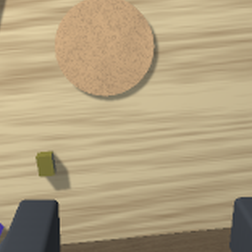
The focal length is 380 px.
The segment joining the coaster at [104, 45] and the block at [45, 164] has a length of 5.5 inches.
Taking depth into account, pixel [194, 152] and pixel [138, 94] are 3.7 inches apart.
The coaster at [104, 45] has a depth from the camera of 15.0 inches.
